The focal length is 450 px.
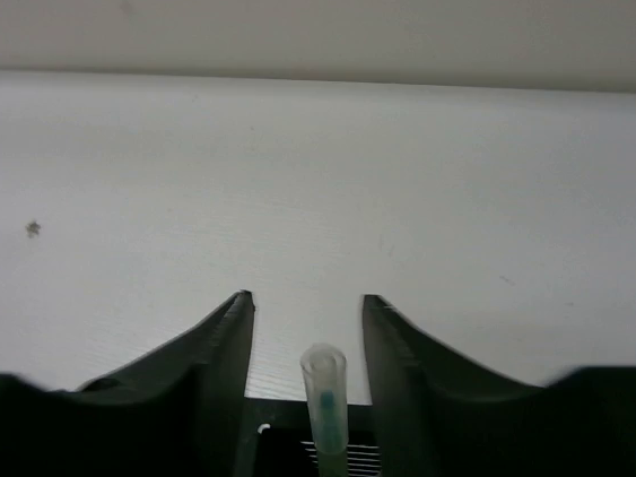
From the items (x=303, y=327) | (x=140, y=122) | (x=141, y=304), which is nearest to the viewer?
(x=303, y=327)

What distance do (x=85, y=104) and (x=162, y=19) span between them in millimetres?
148

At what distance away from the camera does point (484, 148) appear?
1.400 ft

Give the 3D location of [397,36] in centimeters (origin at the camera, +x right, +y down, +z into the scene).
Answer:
(8.3, -21.3, 47.1)

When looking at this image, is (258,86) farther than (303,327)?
Yes

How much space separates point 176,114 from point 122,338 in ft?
0.932

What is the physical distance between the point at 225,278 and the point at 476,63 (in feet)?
1.129

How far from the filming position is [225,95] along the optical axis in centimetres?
52.9

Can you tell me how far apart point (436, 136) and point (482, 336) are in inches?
8.43

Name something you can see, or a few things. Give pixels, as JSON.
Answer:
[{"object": "clear-barrelled pen", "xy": [324, 407]}]

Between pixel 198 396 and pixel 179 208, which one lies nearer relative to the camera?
pixel 198 396

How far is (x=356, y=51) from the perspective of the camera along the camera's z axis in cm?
49.4

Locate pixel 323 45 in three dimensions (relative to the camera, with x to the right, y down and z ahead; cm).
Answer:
(0.6, -21.5, 49.7)

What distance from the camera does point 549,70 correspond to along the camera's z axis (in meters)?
0.462

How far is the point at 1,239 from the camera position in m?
0.426

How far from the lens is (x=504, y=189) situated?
1.291 feet

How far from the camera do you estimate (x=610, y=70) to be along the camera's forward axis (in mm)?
449

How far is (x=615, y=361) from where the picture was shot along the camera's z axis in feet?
0.965
